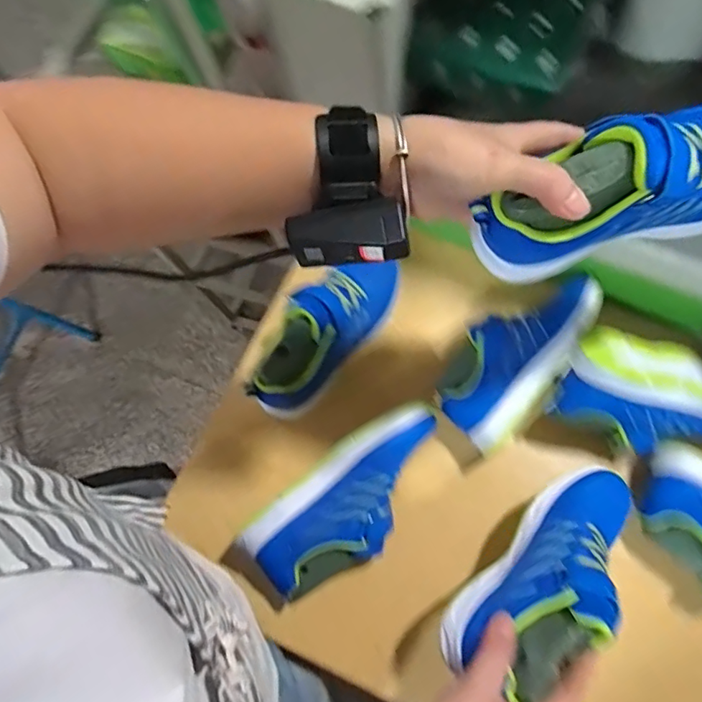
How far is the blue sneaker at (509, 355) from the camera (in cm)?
58.3
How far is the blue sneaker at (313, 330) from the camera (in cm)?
58.6
